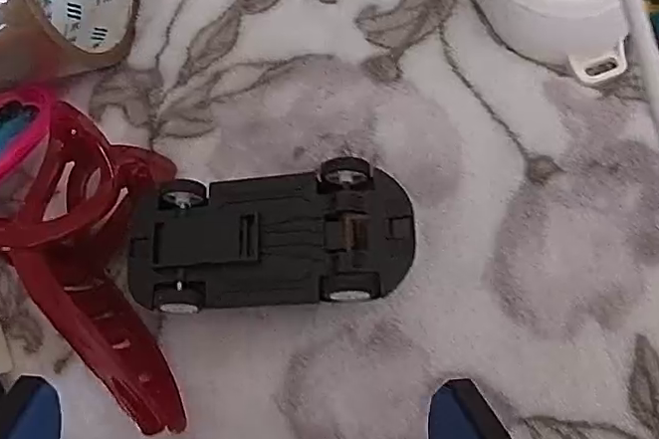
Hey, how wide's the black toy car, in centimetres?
3 centimeters
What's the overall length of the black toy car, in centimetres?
8 centimeters
